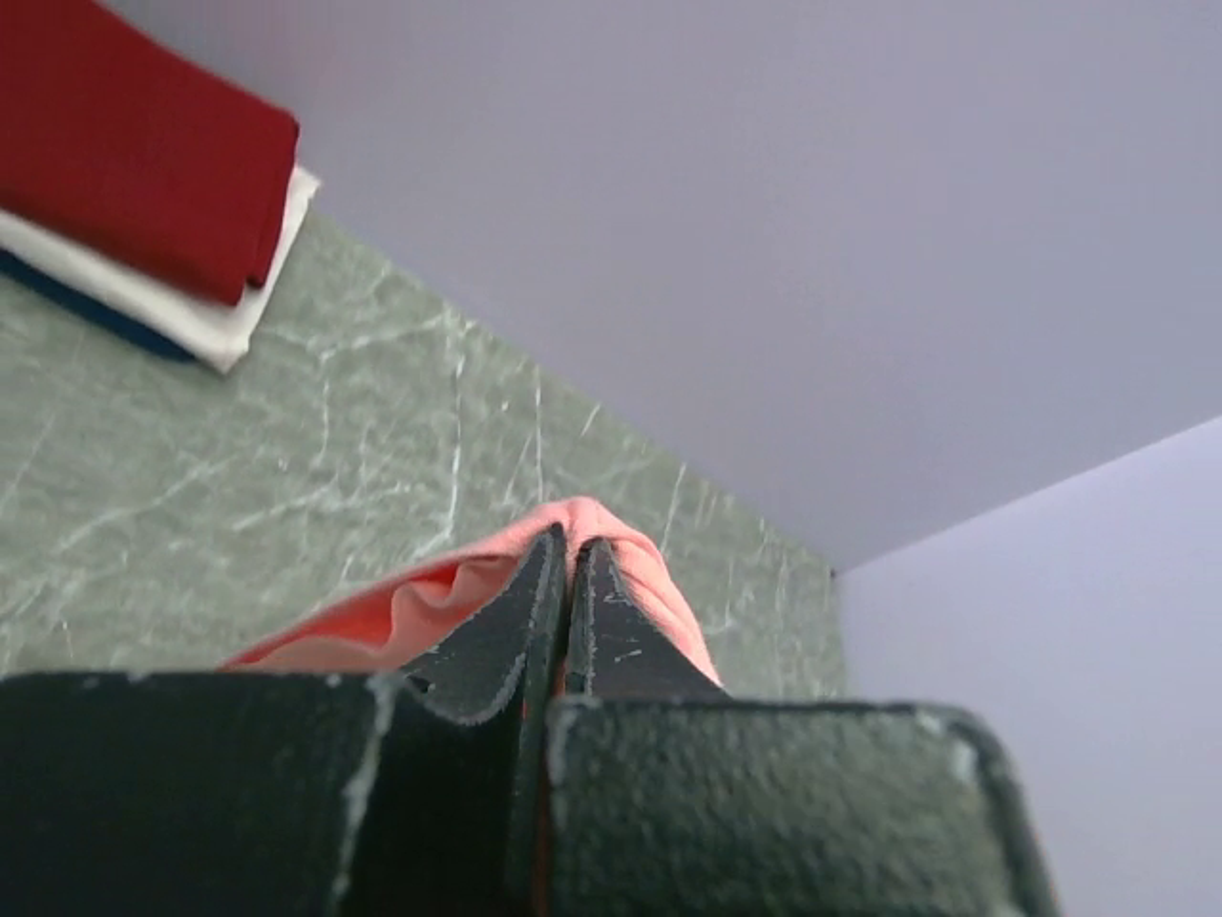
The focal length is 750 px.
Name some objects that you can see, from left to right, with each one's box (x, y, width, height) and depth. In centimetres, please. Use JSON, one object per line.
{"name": "red folded cloth", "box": [0, 0, 298, 306], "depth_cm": 49.5}
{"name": "white folded cloth", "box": [0, 166, 321, 207], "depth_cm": 51.7}
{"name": "dark blue folded cloth", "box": [0, 250, 195, 111], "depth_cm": 52.0}

